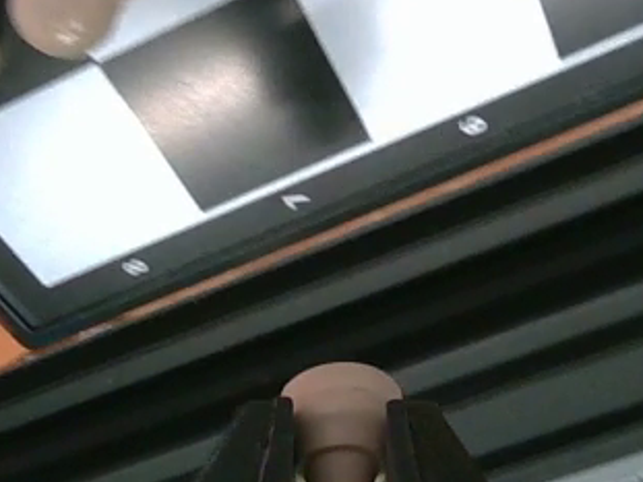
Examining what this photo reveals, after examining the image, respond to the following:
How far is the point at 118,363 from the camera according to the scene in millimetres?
204

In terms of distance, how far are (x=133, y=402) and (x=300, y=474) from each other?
0.399ft

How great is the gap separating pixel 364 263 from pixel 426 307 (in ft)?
0.058

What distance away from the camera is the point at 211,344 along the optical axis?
19.7 centimetres

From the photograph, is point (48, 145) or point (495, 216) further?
point (495, 216)

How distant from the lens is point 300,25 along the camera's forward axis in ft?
0.384

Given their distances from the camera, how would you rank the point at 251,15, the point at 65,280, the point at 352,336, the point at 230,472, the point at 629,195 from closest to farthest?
the point at 230,472
the point at 251,15
the point at 65,280
the point at 629,195
the point at 352,336

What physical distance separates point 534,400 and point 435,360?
0.095 ft

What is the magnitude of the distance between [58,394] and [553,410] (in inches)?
4.79

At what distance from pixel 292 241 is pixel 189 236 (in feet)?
0.059

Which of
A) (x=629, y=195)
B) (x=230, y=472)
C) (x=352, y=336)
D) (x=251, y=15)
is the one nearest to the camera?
(x=230, y=472)

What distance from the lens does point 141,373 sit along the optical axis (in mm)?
206

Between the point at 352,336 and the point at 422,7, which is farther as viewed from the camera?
the point at 352,336

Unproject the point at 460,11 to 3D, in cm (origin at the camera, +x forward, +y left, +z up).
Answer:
(11.6, -2.0, 3.4)

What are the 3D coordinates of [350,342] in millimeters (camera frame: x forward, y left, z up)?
(192, -7, -23)

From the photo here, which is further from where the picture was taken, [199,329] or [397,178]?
[199,329]

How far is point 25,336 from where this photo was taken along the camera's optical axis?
6.05 inches

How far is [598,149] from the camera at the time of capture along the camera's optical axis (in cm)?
16.9

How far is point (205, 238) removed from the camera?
14.1cm

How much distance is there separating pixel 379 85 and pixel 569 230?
0.252ft

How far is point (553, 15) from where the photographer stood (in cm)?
11.7

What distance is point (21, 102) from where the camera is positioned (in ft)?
0.405

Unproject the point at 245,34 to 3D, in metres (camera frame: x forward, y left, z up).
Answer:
(0.118, 0.011, 0.031)
